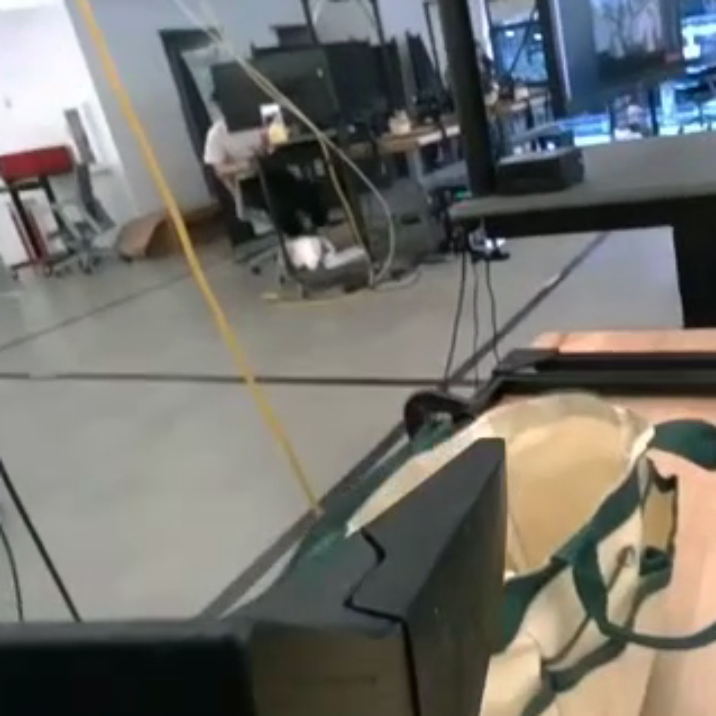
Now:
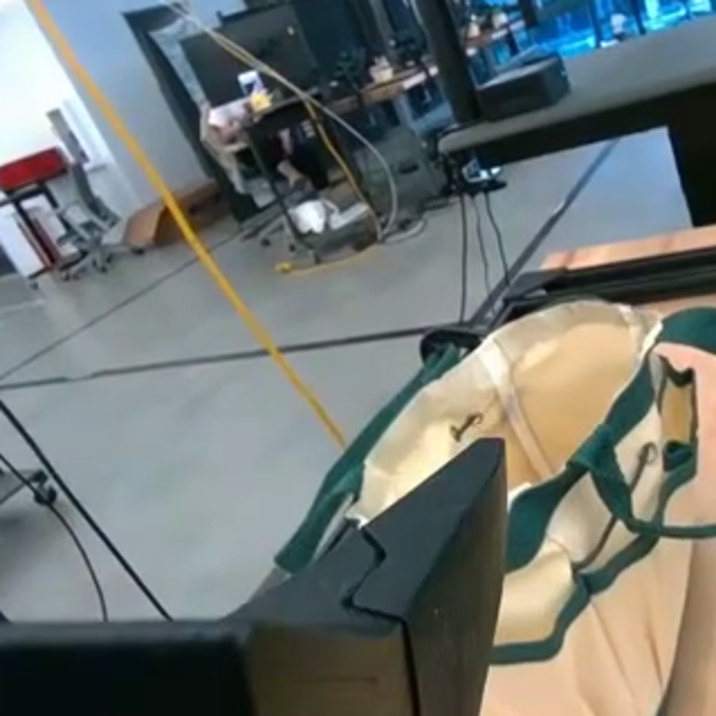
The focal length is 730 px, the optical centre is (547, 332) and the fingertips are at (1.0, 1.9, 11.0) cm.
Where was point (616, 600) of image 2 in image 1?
[578, 700]
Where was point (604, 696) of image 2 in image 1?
out of view
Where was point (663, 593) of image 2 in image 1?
[622, 700]
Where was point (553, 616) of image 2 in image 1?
[519, 708]
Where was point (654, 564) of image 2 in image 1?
[619, 669]
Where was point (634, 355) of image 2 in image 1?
[623, 456]
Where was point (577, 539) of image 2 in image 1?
[550, 636]
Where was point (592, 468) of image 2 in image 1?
[574, 564]
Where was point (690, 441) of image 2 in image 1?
[667, 548]
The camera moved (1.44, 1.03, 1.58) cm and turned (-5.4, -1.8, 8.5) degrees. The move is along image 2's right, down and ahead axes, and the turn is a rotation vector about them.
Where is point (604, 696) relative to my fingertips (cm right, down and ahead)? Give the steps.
Match in image 1: out of view, so can't triangulate
Estimated depth ~ 27.7 cm
Right of the camera = (x - centre x) * depth / focal length = (604 - 547) * 27.7 / 730 = 2.2 cm
Down from the camera = (y - centre y) * depth / focal length = (696 - 332) * 27.7 / 730 = 13.8 cm
From the fingertips = (right, down, depth) - fingertips = (2.2, 13.8, 27.7) - (1.0, 1.9, 11.0) = (1.2, 11.9, 16.7) cm
Would the fingertips close on that exact spot? no
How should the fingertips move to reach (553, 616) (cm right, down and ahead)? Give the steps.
Match in image 1: (519, 708)
Lens distortion: small
Without the rotation = (519, 708) rotated by (5.4, 1.8, -8.5) degrees = (591, 623)
Disparity in x = 591 - 553 = 38 px
Pixels from centre = 591 - 547 = 44 px
Depth = (focal length * move right - pixels from centre * move ahead) / disparity = (730 * 1.44 - 44 * 1.58) / 38 = (1051.2 - 69.52) / 38 = 981.68 / 38 = 25.8 cm
Right of the camera = (x - centre x) * depth / focal length = (553 - 547) * 25.8 / 730 = 0.2 cm
Down from the camera = (y - centre y) * depth / focal length = (616 - 332) * 25.8 / 730 = 10.0 cm
From the fingertips = (right, down, depth) - fingertips = (0.2, 10.0, 25.8) - (1.0, 1.9, 11.0) = (-0.8, 8.1, 14.8) cm
Would the fingertips close on that exact spot? no
